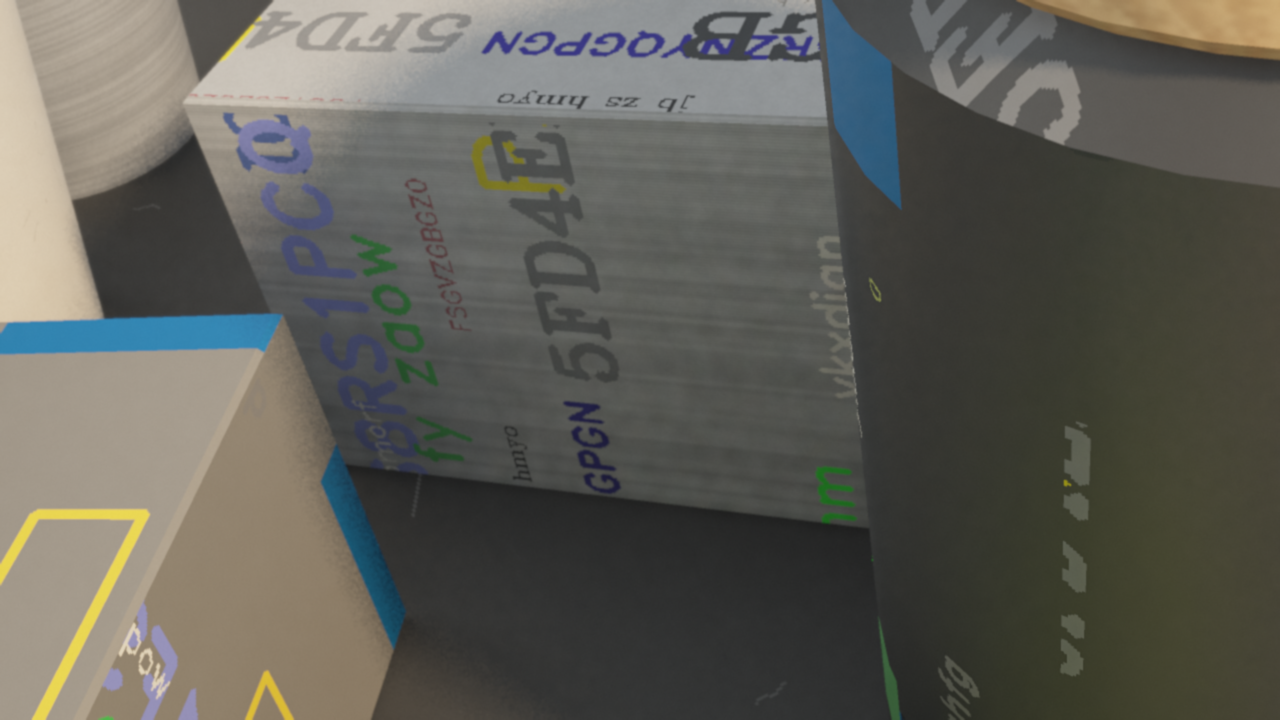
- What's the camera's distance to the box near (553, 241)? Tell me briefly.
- Measured from the camera, the box near (553, 241) is 0.222m away.
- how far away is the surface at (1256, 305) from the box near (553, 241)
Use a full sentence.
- Measured point to point, the box near (553, 241) and the surface at (1256, 305) are 0.138m apart.
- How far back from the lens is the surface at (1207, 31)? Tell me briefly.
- The surface at (1207, 31) sits 0.088m from the camera.
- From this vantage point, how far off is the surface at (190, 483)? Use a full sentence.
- By my estimate, the surface at (190, 483) is 0.183m from the camera.
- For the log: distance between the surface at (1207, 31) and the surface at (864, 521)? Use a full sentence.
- The surface at (1207, 31) and the surface at (864, 521) sit about 0.161m from each other.
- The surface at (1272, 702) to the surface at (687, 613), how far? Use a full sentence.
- Between the surface at (1272, 702) and the surface at (687, 613), the distance is 0.127m.
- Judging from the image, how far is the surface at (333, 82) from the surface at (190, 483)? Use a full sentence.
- The surface at (190, 483) lies at a distance from the surface at (333, 82) of about 0.067m.
